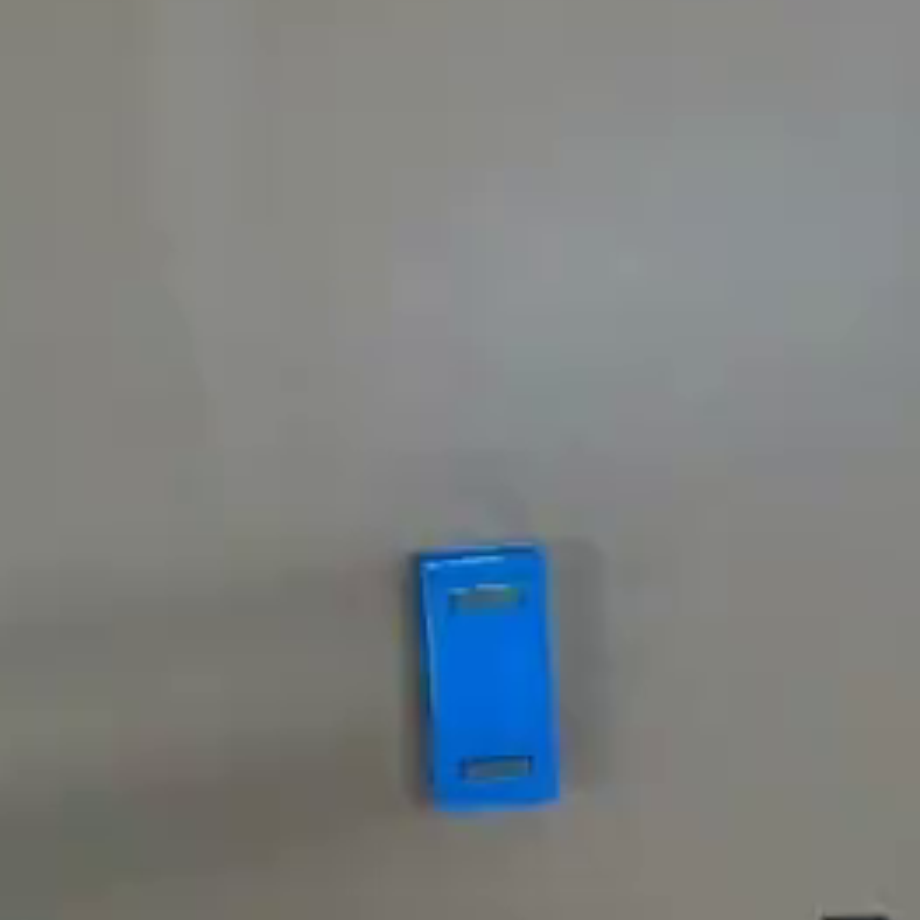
The blue eraser located at <484, 596> appears at a camera distance of 56.1 cm.
The estimated length of the blue eraser located at <484, 596> is 11.0 cm.
The width of the blue eraser located at <484, 596> is 5.2 cm.
